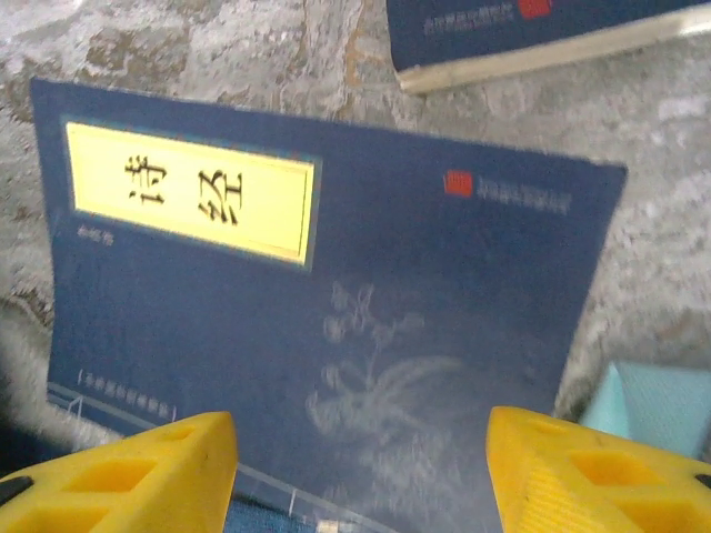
The camera sees pixel (70,92) at a depth of 0.144 m.
The depth at pixel (174,245) is 0.148 m.
The estimated distance from pixel (301,289) to pixel (174,245) is 0.049 m.
Pixel (493,251) lies at roughly 0.114 m from the camera.
The estimated distance from pixel (694,341) to pixel (70,92) is 0.204 m.
The camera is separated from pixel (694,341) by 0.115 m.
